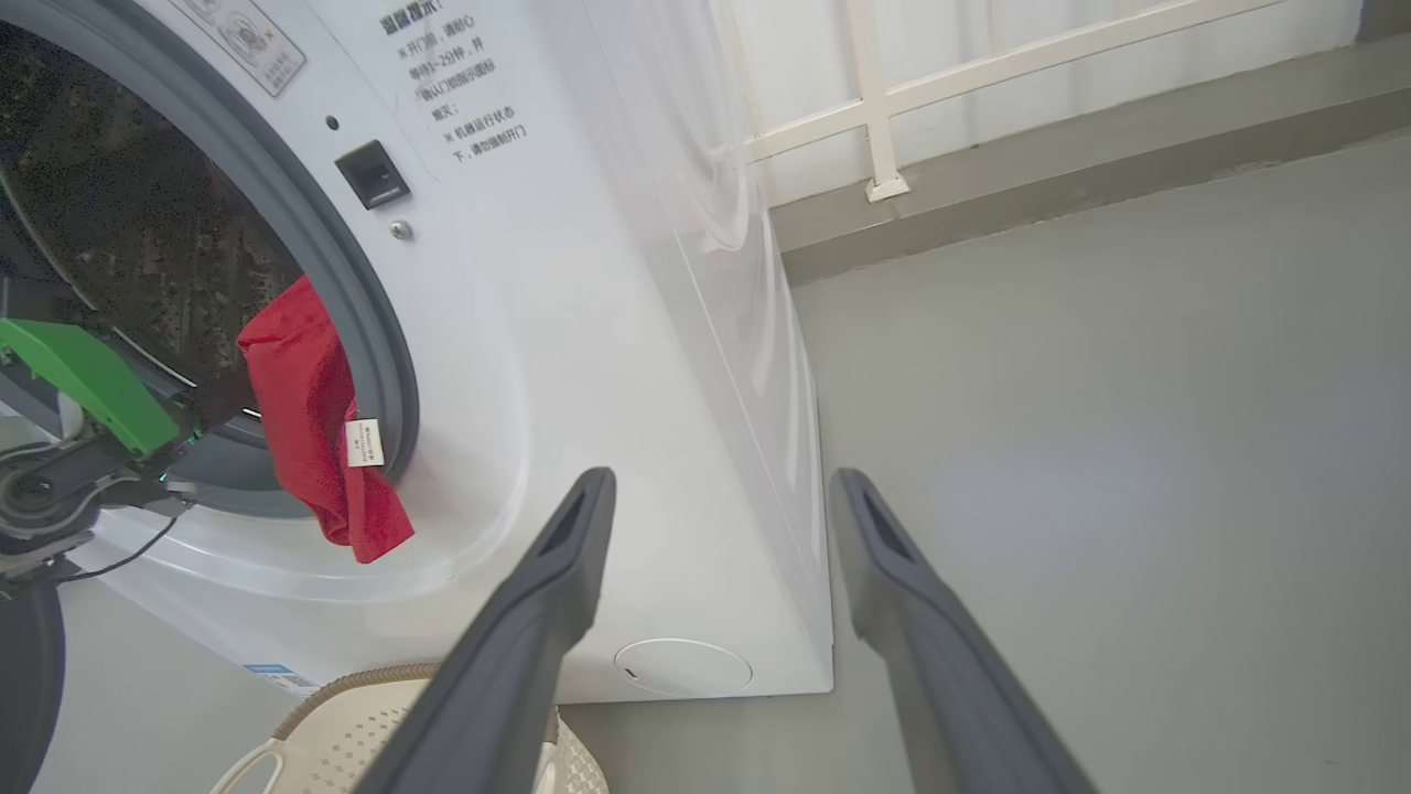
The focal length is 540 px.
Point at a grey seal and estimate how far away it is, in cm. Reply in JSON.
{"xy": [386, 365], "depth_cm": 24.6}
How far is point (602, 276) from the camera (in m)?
0.189
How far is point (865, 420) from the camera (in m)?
0.604
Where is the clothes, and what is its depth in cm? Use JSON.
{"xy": [313, 429], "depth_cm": 27.7}
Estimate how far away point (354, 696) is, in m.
0.414
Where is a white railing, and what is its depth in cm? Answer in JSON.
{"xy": [881, 100], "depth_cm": 75.0}
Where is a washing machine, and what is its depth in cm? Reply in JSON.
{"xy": [574, 331], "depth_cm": 20.5}
